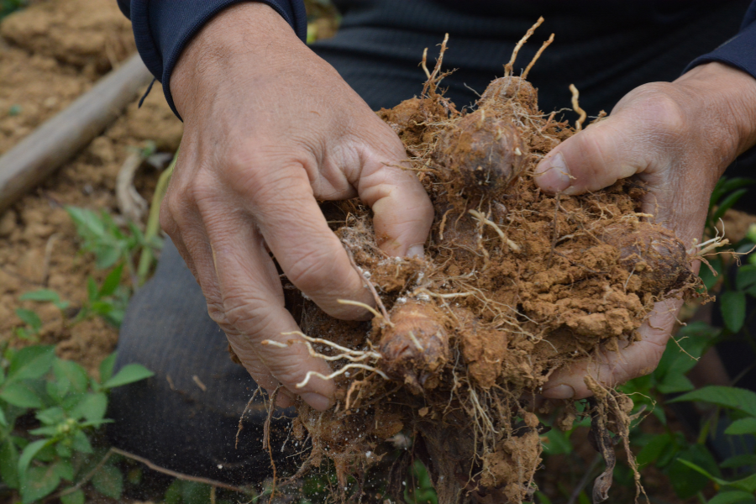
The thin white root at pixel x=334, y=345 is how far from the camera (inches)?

11.3 inches, roughly.

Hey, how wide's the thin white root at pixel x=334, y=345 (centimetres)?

Somewhere near 0.2 centimetres.

